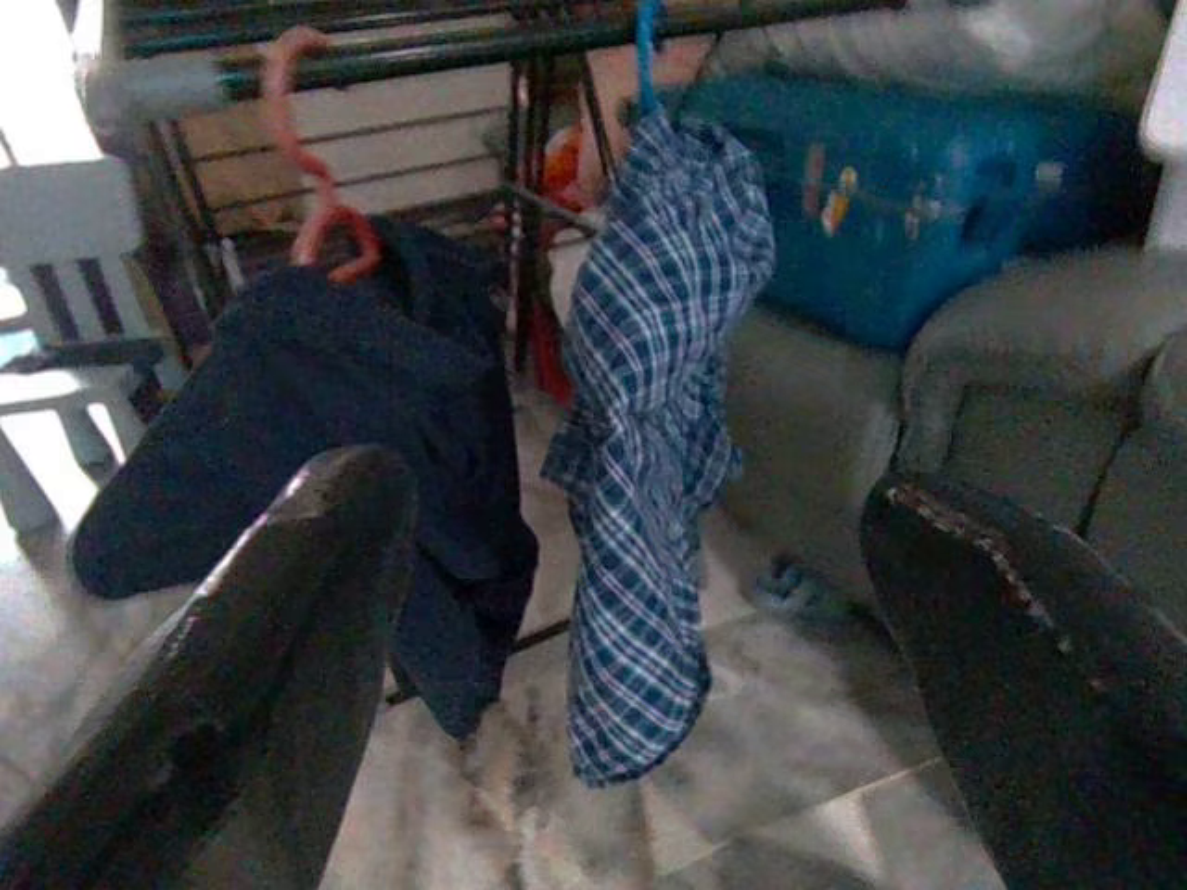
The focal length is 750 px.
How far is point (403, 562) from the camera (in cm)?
9.4
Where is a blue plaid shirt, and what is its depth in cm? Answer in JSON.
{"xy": [650, 427], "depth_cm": 44.2}
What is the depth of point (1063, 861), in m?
0.065
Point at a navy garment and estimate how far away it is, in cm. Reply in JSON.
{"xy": [351, 408], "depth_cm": 36.6}
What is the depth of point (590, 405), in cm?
44.0
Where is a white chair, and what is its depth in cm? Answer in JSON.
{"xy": [73, 295], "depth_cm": 131.5}
